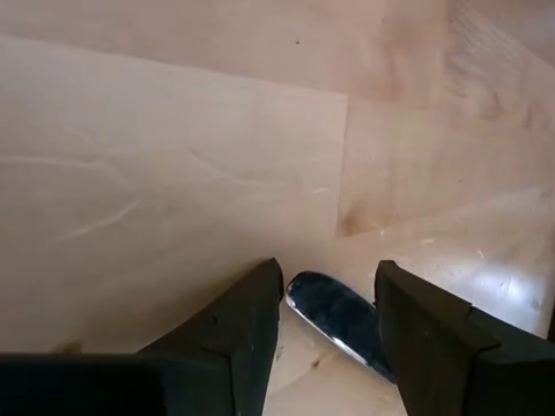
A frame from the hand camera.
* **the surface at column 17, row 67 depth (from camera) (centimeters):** 6
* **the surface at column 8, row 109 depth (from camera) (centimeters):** 6
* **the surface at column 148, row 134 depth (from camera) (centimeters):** 8
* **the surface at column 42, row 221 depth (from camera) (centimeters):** 7
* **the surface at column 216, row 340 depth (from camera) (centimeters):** 6
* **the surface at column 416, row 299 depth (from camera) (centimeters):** 8
